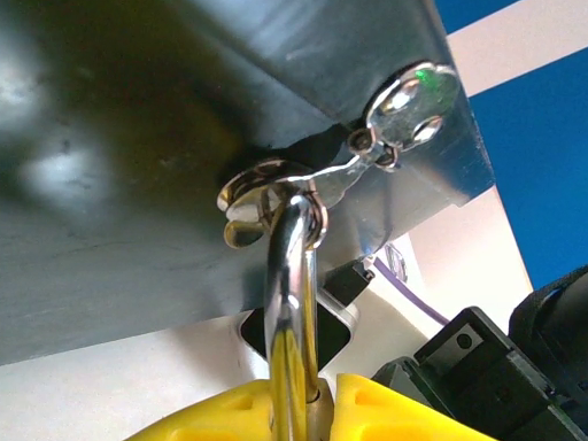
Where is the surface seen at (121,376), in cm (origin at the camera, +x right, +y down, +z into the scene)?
(-5.6, 5.0, 14.4)

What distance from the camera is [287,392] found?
0.064 metres

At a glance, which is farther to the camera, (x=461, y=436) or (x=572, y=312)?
(x=572, y=312)

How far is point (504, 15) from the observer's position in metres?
0.685

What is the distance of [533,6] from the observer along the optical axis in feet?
2.195

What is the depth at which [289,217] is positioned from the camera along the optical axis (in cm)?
6.7

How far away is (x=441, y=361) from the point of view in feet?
0.599

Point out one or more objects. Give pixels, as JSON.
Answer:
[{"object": "metal latch ring", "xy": [261, 190]}]

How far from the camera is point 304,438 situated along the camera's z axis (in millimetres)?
66

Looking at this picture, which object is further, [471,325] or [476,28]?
[476,28]

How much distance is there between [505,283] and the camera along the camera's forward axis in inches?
24.61

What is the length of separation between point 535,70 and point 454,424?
713 mm

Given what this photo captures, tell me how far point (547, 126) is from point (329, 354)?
1.917 ft

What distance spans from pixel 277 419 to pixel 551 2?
0.783 m

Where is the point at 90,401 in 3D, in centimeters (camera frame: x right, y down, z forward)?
(-6.0, 5.4, 13.1)

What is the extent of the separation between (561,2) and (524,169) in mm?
248

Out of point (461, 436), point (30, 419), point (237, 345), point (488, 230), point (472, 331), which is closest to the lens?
point (461, 436)

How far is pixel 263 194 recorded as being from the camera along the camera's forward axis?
7.4 centimetres
